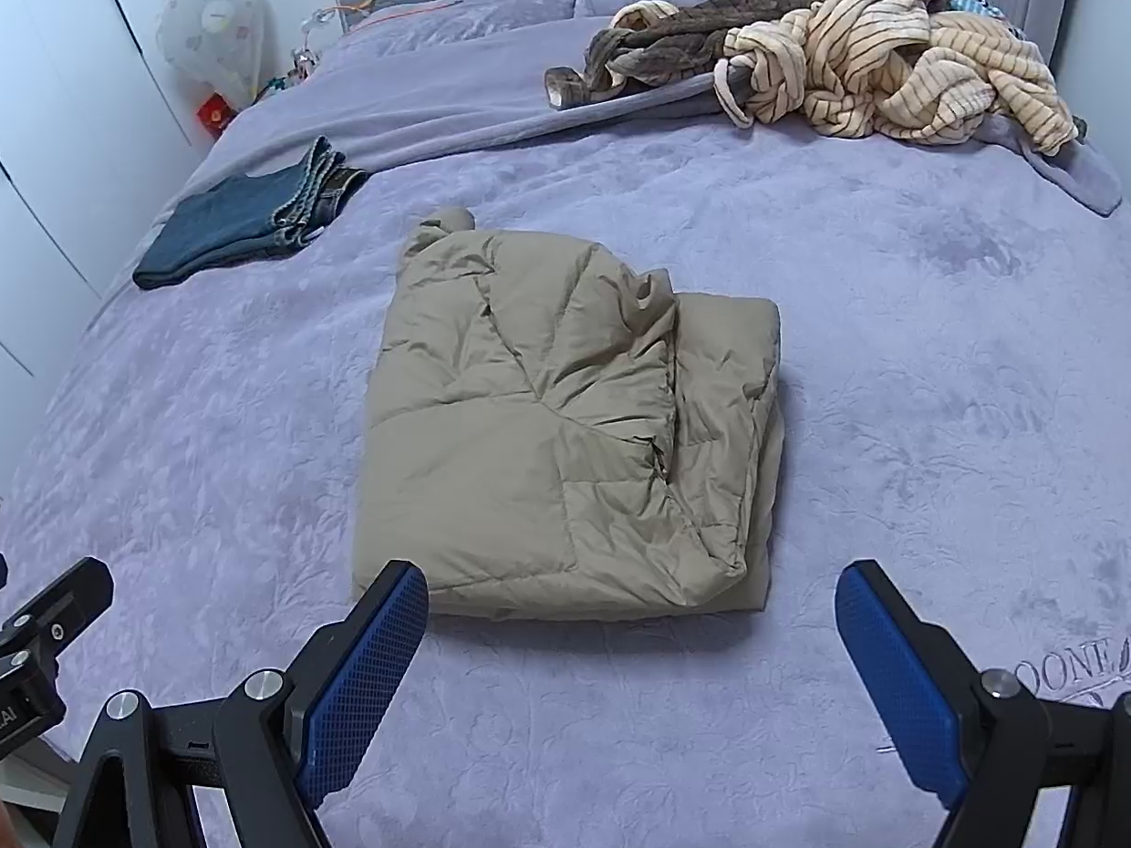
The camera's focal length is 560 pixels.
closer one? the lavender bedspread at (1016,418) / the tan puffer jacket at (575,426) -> The tan puffer jacket, I think.
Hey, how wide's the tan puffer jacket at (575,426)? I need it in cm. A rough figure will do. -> Best guess: 31 cm.
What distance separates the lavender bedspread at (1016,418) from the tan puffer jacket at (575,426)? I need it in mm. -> roughly 379 mm
